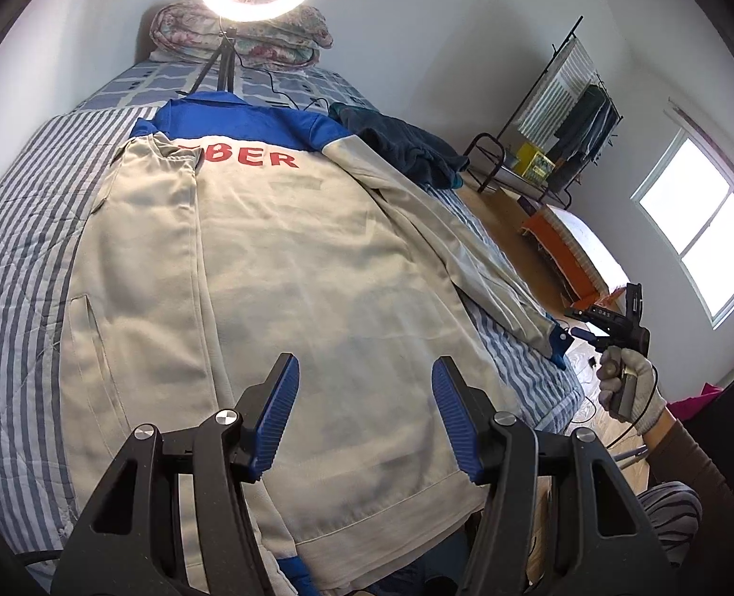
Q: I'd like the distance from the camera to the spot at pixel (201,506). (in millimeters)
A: About 45 millimeters.
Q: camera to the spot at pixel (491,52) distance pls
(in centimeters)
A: About 130.8 centimeters.
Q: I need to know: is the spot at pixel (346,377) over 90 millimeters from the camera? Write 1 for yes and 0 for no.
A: 1
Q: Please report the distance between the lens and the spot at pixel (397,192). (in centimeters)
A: About 38.2 centimeters.
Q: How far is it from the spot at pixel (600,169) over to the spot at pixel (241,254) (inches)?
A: About 134.1 inches.
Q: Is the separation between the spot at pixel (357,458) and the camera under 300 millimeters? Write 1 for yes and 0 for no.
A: 1
